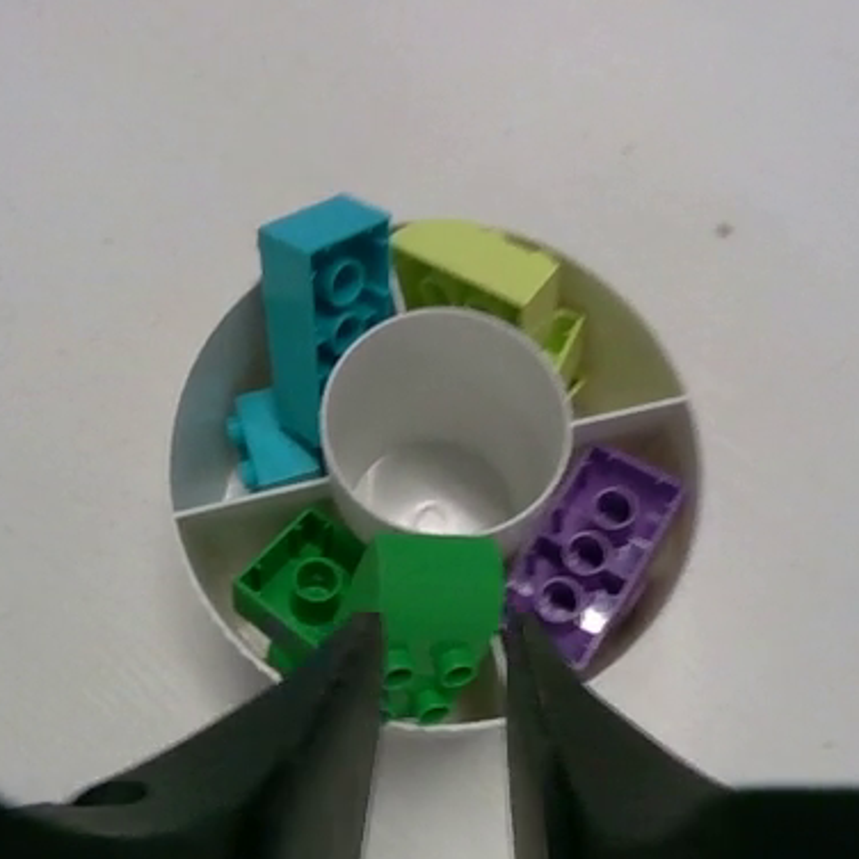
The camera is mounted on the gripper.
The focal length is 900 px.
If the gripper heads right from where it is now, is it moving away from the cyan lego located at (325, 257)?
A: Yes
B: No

A

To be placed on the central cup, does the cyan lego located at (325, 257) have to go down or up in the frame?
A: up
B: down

B

